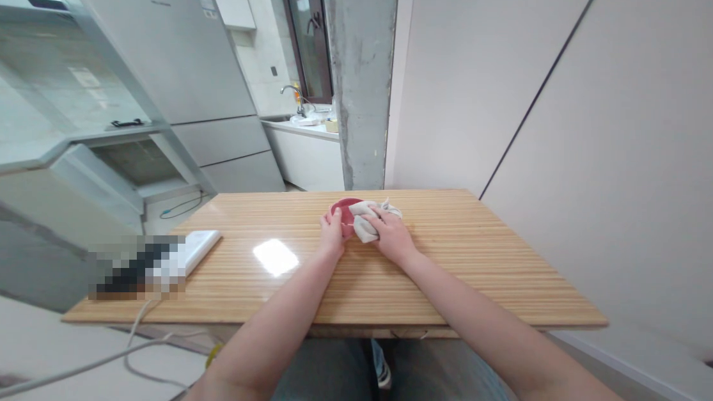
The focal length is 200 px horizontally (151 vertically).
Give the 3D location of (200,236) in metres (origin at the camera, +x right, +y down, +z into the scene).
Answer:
(-0.372, 0.114, 0.468)

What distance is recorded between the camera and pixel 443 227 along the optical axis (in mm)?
499

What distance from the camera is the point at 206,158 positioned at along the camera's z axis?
51.82 inches

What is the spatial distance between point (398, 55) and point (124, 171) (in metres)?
2.54

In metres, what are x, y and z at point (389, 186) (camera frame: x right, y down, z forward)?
(0.155, -0.089, 0.928)

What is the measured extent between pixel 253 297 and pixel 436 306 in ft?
1.02

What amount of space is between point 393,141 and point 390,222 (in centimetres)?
52.6

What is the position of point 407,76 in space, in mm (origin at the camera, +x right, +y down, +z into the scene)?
(155, -502, 586)

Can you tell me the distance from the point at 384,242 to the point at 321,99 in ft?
7.02

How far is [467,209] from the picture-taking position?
56.7 centimetres

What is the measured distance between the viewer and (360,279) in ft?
1.25

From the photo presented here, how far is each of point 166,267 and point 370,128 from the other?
2.651 feet

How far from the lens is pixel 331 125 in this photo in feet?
3.45

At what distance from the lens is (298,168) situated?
67.32 inches

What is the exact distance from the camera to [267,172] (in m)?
1.64

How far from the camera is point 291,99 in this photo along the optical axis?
6.382ft

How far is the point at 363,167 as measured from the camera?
903 millimetres
